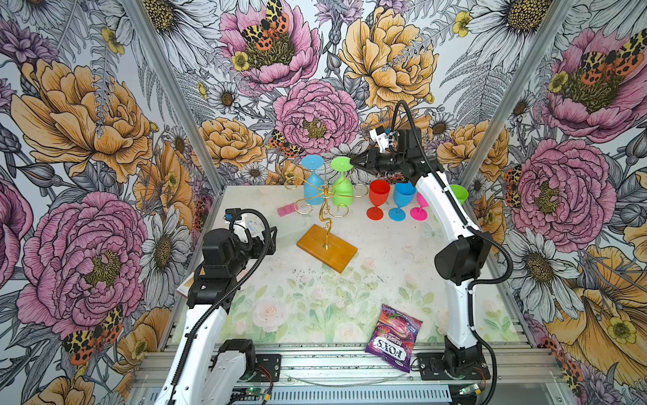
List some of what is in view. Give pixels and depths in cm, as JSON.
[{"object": "purple Fox's candy bag", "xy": [392, 340], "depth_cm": 78.6}]
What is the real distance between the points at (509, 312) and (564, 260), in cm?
25.8
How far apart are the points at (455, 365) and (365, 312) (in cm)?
29.3
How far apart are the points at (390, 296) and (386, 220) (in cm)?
33.9
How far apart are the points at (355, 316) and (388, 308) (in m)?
0.112
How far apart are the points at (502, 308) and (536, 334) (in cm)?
11.7
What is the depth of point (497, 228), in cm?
104.3
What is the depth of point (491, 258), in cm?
105.6
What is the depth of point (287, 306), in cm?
87.8
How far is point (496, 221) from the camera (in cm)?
105.2
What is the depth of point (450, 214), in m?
0.588
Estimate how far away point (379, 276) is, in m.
0.952
